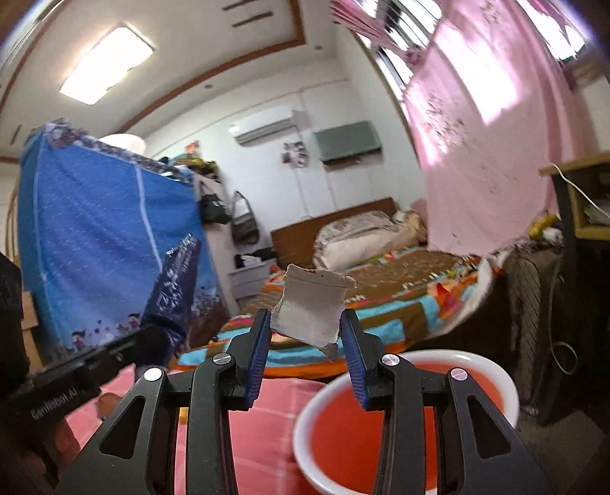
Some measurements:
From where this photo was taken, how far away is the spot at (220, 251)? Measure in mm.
2248 mm

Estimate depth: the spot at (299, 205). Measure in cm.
263.8 cm

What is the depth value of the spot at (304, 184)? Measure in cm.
261.3 cm

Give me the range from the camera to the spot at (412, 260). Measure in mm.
1391 mm

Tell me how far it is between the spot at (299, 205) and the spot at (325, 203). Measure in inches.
11.7 in

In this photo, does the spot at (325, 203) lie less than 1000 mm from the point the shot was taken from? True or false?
False

